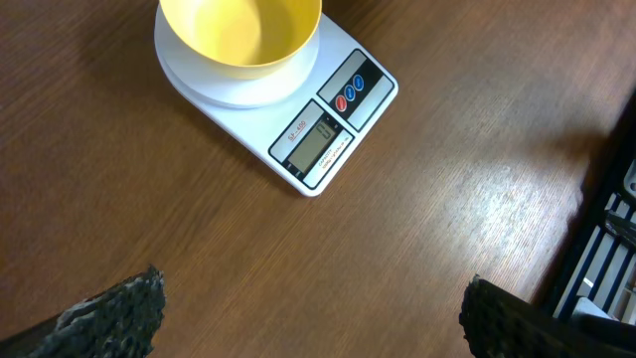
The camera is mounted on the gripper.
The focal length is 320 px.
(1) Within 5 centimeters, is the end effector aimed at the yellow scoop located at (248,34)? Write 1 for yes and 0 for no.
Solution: 0
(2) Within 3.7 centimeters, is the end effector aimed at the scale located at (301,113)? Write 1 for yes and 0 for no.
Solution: 1
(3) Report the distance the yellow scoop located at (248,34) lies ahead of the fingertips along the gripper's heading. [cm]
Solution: 23.9
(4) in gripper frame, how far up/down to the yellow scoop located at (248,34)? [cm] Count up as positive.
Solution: 6.2
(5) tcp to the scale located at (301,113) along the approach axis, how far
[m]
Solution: 0.225
